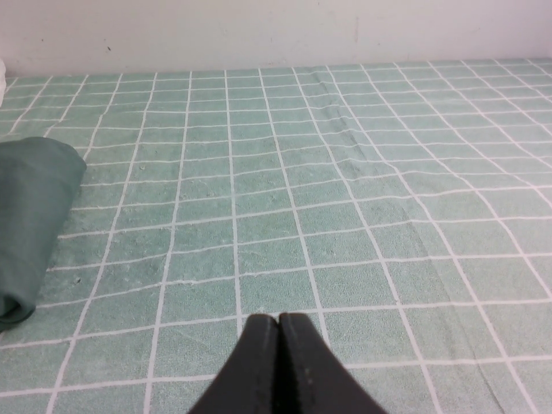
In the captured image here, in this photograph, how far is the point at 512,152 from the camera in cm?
51.9

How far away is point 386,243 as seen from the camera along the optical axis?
0.39 m

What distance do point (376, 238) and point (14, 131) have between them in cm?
41.3

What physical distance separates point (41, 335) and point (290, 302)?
0.509ft

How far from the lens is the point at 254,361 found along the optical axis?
91mm

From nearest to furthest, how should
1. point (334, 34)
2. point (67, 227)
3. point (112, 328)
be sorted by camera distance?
point (112, 328)
point (67, 227)
point (334, 34)

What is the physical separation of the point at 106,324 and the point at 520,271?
277 millimetres

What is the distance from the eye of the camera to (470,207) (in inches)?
17.05

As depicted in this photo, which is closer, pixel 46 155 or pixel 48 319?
pixel 48 319

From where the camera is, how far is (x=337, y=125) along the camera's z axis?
57.9 centimetres

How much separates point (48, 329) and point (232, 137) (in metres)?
0.29

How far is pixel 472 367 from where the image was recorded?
0.959 ft

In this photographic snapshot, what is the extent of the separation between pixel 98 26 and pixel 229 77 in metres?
0.19

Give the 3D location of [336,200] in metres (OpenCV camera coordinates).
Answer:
(0.051, -0.006, 0.445)

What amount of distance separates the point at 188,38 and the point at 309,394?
0.70m

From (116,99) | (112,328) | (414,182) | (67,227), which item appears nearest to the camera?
(112,328)

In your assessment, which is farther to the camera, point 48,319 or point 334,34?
point 334,34

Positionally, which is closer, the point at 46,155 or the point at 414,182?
the point at 46,155

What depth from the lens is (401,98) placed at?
0.65 metres

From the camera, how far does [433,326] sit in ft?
1.04

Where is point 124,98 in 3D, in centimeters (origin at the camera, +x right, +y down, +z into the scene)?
(-19.0, -13.6, 65.4)

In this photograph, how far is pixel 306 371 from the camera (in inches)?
3.46

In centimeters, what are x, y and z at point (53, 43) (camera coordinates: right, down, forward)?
(-30.5, -22.4, 71.3)
